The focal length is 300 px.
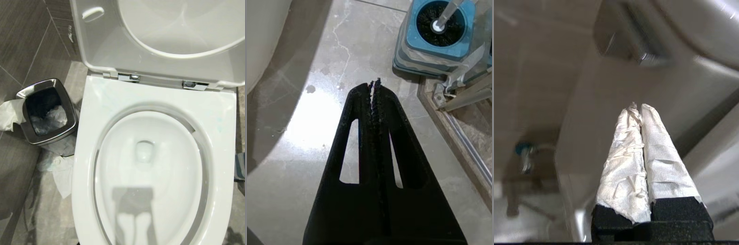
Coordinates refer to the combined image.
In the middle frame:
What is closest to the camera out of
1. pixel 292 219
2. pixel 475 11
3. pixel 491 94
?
pixel 491 94

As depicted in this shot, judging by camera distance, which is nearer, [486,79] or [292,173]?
[486,79]

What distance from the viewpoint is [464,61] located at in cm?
49.5

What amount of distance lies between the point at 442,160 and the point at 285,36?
41.6 centimetres

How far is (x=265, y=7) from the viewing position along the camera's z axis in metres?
0.513

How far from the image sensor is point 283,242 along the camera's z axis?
1.943 feet

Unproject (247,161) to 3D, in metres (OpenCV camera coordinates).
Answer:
(-0.249, 0.078, 0.597)

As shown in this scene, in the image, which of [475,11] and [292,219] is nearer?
[475,11]

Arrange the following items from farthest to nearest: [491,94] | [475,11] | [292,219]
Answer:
[292,219]
[475,11]
[491,94]

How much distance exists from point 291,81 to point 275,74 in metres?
0.036

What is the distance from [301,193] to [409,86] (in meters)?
0.312

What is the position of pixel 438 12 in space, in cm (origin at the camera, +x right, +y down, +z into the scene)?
(10.9, -17.9, 49.6)

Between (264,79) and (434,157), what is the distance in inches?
15.15

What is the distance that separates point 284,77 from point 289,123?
97 millimetres

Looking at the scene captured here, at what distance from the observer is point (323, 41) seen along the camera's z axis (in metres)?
0.631

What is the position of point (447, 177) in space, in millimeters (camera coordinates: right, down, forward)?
(153, 110, 638)

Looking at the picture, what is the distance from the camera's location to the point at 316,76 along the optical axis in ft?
2.050

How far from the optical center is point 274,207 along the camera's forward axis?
23.46 inches

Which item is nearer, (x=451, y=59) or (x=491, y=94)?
(x=491, y=94)

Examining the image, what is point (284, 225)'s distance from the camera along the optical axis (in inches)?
23.43

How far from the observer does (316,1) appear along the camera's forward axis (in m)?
0.633

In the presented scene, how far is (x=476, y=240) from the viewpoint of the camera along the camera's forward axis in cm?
63.4

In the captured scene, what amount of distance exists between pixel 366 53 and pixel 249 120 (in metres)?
0.282
